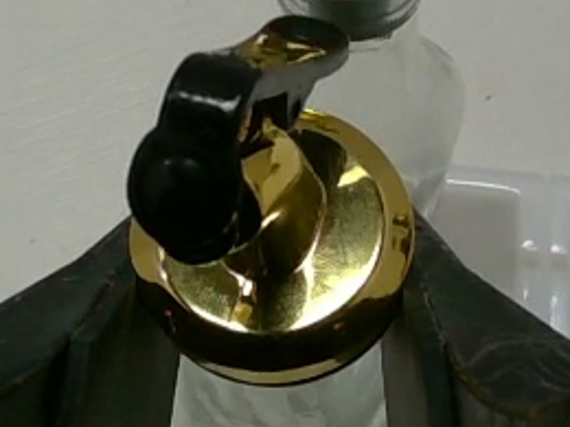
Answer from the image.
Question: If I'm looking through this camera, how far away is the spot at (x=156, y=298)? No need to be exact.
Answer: 4 in

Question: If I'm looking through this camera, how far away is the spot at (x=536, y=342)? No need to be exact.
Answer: 3 in

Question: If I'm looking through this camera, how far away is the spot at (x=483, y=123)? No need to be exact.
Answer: 16 in

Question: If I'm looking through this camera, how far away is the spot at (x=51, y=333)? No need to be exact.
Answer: 3 in

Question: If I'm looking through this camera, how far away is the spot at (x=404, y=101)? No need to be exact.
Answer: 8 in

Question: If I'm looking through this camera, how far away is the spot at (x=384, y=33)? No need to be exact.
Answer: 6 in

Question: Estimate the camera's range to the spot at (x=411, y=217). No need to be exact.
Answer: 5 in

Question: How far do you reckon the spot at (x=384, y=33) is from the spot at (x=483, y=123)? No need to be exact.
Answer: 11 in

